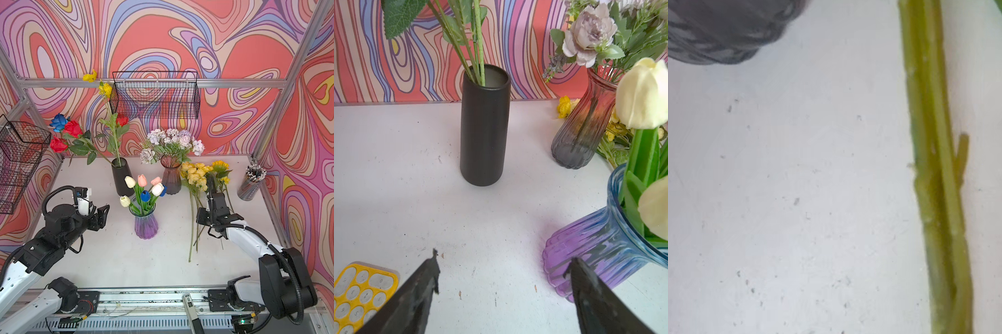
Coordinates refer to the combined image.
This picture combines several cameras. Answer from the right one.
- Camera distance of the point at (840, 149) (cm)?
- approximately 20.9 cm
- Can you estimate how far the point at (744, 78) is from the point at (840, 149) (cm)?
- approximately 7.0 cm
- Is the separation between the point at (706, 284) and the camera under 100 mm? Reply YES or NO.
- NO
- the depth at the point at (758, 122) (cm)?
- approximately 24.2 cm
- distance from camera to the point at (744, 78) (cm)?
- approximately 25.3 cm
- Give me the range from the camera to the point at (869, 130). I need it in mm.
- approximately 202 mm
